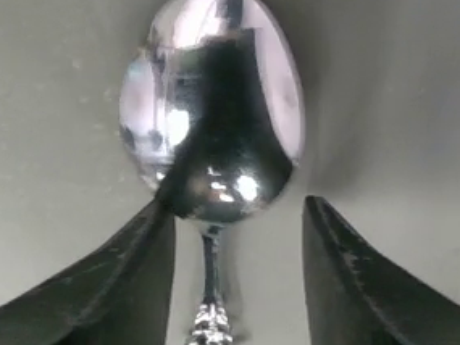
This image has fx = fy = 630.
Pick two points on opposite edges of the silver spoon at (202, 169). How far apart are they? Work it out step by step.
Physical size ≈ 3.1 cm
Endpoints: (139, 169), (292, 169)
Size in the image = 292 - 139 = 153 px
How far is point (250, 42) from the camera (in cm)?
10.9
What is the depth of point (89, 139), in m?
0.143
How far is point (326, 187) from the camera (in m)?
0.149
